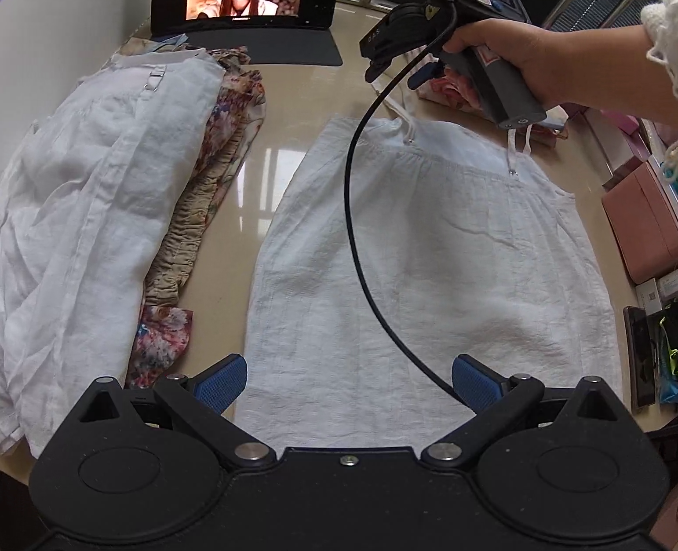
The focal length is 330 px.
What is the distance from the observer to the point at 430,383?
25.5cm

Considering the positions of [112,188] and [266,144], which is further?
[266,144]

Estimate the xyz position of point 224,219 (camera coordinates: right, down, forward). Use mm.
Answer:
(-99, -48, 268)

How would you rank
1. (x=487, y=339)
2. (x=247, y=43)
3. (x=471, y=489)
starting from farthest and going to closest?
(x=247, y=43)
(x=487, y=339)
(x=471, y=489)

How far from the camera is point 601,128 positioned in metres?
0.475

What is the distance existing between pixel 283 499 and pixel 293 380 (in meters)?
0.188

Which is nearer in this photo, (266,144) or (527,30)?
(527,30)

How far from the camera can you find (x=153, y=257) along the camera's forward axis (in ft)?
0.689

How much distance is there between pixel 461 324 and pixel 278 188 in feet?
0.683

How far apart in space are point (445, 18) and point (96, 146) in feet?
0.955

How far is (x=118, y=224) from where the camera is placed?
187mm

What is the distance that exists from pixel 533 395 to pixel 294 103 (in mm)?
367

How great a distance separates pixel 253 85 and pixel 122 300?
0.233 meters

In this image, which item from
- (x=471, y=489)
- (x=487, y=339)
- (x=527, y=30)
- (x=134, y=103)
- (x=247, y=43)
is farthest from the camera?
(x=247, y=43)

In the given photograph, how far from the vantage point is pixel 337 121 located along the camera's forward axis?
331 mm

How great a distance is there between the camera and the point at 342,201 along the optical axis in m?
0.297

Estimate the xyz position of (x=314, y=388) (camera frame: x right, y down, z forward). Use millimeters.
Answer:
(-19, 84, 232)

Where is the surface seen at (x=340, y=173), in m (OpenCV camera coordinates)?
(0.001, -0.099, 0.308)

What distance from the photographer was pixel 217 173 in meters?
0.273

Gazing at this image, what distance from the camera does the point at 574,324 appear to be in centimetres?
31.7

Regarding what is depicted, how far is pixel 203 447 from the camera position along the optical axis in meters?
0.059

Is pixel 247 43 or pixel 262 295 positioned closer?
pixel 262 295

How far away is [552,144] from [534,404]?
551 mm
